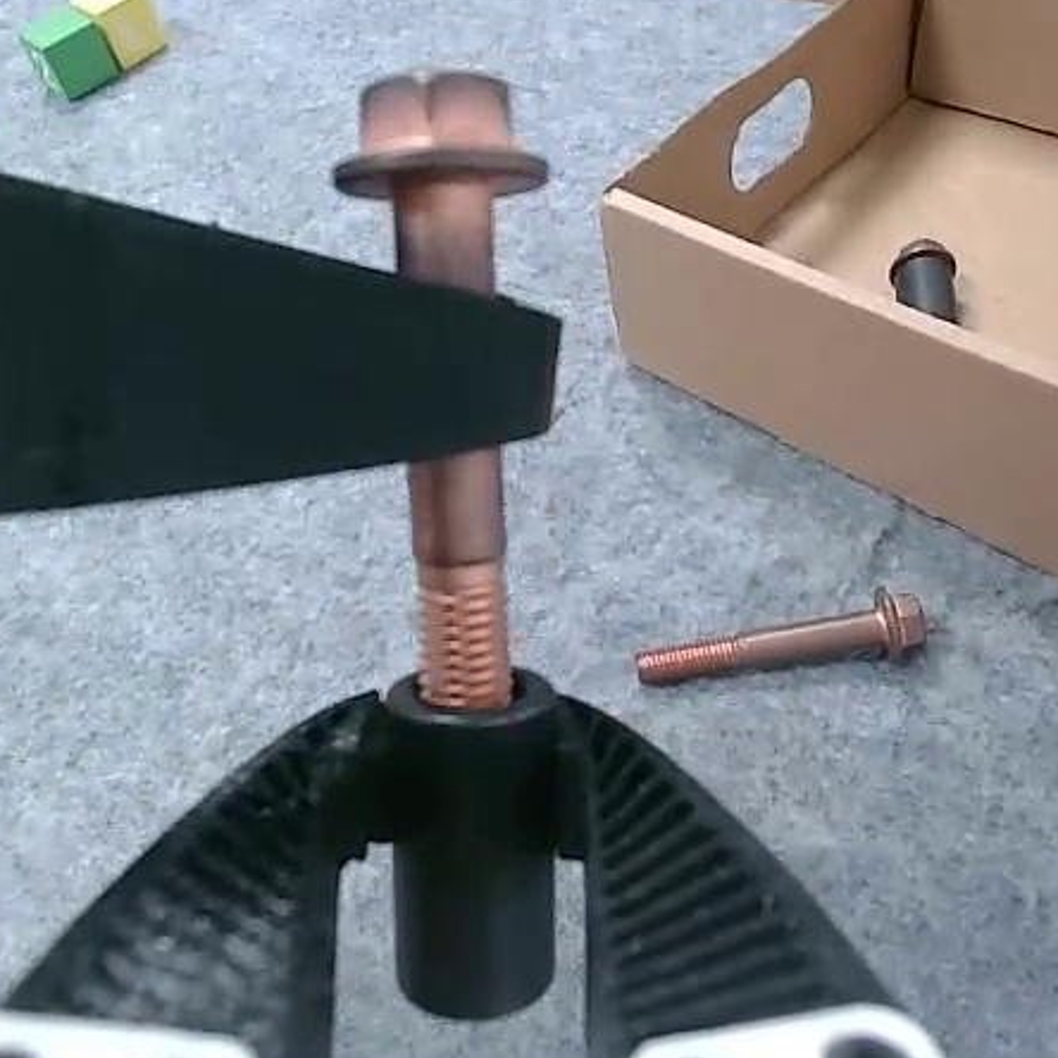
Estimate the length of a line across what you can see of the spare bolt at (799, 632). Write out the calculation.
Real size ~ 7.0 cm
Opposite edges: (642, 650), (926, 619)
Size in pixels = sqrt((926 - 642)**2 + (650 - 619)**2) = 286 px
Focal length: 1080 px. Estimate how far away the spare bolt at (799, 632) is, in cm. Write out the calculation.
Depth = focal length * real size / size in pixels = 1080 * 7.0 / 286 = 26.4 cm
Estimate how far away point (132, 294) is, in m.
0.080
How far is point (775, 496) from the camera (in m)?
0.306
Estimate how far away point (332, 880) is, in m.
0.099
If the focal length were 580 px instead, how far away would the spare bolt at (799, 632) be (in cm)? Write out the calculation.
Depth = focal length * real size / size in pixels = 580 * 7.0 / 286 = 14.2 cm
